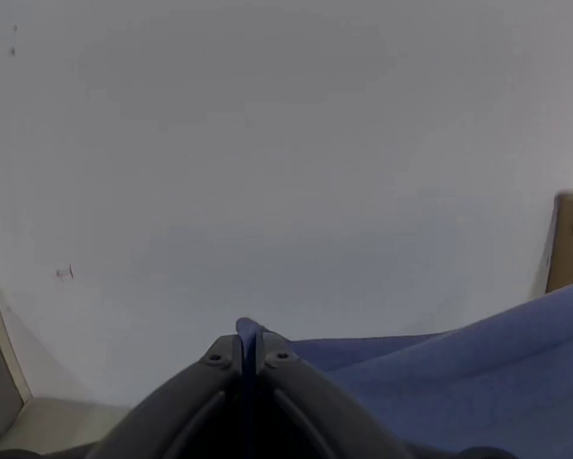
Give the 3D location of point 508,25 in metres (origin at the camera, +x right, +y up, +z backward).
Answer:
(0.565, 0.474, -0.623)

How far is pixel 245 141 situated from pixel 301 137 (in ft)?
0.36

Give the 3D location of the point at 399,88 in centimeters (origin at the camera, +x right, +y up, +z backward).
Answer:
(24.0, 28.5, -64.3)

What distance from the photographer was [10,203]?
62.5cm

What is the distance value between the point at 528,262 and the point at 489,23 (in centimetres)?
61.0

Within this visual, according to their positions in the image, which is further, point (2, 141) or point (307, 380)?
point (2, 141)

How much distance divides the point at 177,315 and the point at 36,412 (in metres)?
0.54

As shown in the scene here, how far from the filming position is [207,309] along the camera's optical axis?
0.72m

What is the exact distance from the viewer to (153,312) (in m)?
0.72

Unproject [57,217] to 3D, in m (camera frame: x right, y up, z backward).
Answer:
(-0.512, 0.019, -0.645)

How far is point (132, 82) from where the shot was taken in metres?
0.59

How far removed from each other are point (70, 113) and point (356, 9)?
64.7 cm

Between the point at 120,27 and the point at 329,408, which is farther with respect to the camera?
the point at 120,27

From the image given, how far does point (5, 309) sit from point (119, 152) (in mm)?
565

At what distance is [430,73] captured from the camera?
2.099 ft

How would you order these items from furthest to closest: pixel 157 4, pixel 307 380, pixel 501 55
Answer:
pixel 501 55, pixel 157 4, pixel 307 380

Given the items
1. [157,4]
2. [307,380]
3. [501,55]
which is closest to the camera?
[307,380]

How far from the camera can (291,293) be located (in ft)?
2.40

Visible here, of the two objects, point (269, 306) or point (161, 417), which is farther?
point (269, 306)

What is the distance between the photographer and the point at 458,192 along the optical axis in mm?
708

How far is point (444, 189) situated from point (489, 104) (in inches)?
9.10

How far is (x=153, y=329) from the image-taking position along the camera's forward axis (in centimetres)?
72.7

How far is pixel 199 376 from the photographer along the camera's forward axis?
85 mm
